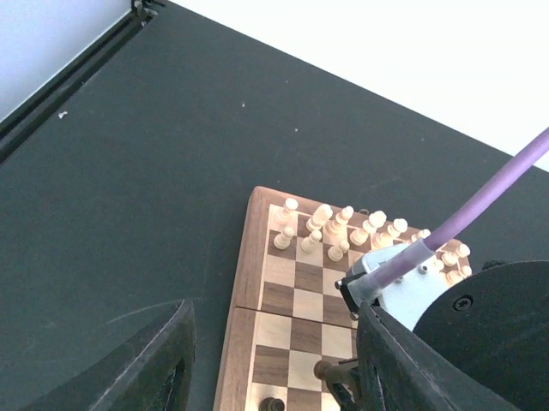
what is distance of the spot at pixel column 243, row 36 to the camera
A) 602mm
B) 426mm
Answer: A
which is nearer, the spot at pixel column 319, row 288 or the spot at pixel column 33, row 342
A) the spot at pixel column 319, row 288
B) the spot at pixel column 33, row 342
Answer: B
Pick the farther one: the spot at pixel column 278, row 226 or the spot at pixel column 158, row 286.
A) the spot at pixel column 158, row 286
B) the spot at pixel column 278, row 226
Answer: B
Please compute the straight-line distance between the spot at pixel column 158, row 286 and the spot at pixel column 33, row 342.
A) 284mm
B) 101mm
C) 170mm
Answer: B
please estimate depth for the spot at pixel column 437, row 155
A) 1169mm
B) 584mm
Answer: B
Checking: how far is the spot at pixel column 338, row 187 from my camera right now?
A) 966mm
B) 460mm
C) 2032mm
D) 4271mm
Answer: B
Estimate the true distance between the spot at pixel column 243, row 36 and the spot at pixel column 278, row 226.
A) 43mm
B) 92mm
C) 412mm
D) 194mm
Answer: C
